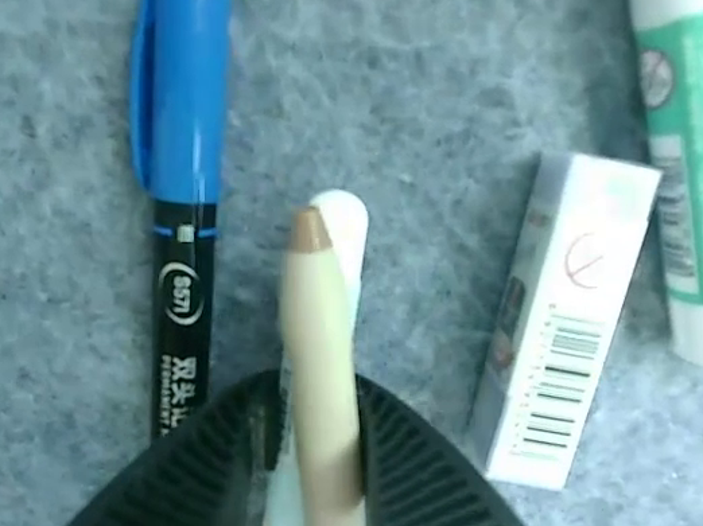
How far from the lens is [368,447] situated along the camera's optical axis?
100mm

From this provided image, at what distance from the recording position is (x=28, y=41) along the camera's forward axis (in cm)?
10.4

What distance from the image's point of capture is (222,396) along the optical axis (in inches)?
4.34

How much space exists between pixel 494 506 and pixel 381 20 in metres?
0.081

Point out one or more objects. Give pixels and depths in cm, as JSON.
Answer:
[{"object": "blue marker", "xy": [181, 102], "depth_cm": 9.7}, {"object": "green-and-white glue stick", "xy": [699, 156], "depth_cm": 9.9}, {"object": "beige pencil", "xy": [322, 318], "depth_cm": 9.5}, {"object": "white eraser box", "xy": [566, 318], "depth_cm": 10.3}]

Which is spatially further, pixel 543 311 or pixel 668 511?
pixel 668 511

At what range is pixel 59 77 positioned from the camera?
0.106 meters

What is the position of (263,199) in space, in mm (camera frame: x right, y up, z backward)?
(-16, 12, -112)

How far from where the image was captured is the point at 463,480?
0.093 metres

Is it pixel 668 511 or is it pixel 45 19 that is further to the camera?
pixel 668 511

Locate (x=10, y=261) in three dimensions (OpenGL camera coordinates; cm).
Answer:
(-6.4, 0.0, -11.2)

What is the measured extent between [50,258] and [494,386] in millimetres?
86

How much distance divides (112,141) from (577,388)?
9.3 cm

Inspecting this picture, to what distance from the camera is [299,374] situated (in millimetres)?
99

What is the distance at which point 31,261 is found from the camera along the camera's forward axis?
0.112m

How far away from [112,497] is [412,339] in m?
0.060

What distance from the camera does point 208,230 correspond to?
4.09 inches

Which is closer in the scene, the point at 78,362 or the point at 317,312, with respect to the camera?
the point at 317,312
